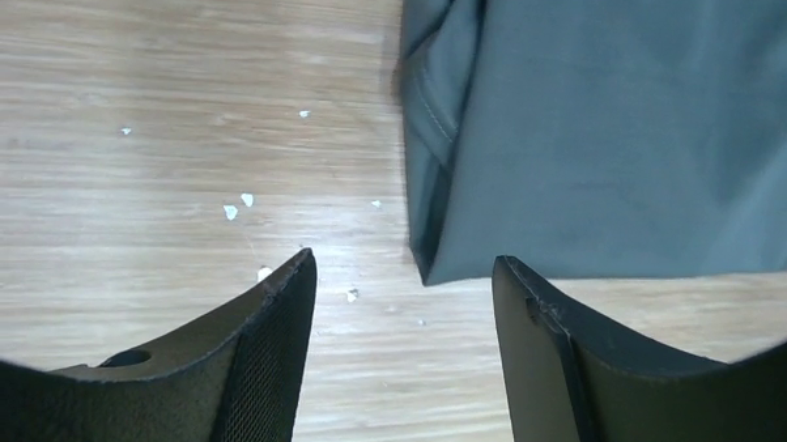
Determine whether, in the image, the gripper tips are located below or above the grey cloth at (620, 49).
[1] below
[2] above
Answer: [1]
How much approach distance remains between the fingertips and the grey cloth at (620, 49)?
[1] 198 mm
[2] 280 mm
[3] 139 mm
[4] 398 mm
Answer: [3]
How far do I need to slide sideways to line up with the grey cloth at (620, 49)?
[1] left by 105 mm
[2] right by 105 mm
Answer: [2]
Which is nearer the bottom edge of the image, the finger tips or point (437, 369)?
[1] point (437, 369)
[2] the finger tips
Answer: [1]
